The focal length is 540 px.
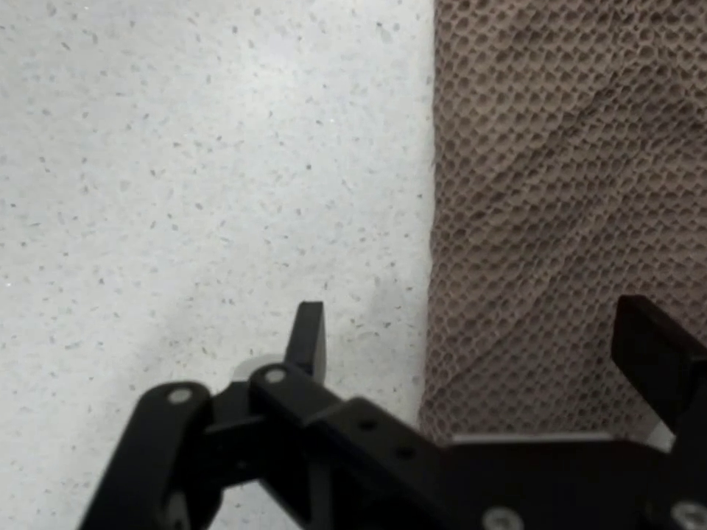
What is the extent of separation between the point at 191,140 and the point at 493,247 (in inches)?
4.63

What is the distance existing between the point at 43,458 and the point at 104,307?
0.082 m

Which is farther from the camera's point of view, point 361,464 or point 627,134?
point 627,134

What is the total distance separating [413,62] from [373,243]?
66 mm

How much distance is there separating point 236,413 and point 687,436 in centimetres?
8.2

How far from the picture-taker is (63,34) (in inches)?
7.87

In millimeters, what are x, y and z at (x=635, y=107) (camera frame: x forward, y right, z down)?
(168, 90, -50)

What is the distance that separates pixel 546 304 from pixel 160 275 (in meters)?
0.148

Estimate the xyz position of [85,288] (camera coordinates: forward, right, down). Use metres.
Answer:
(0.224, -0.110, 0.009)

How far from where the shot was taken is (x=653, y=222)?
17.6cm

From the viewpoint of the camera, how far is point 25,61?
20.4 centimetres

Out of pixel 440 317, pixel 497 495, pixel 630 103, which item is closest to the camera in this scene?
pixel 497 495

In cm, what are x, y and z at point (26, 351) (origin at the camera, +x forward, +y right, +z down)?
(23.5, -14.0, 3.7)

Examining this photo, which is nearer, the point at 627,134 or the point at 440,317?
the point at 627,134

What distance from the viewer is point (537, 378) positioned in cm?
19.0

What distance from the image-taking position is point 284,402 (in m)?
0.104

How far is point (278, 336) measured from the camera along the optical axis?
0.712 ft

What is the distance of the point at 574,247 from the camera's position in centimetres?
17.9

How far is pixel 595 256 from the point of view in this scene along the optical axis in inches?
7.11

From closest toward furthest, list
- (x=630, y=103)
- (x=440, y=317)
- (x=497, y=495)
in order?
1. (x=497, y=495)
2. (x=630, y=103)
3. (x=440, y=317)

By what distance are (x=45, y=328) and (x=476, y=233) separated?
7.18 inches

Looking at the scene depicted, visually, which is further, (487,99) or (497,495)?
(487,99)

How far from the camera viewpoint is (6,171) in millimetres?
216
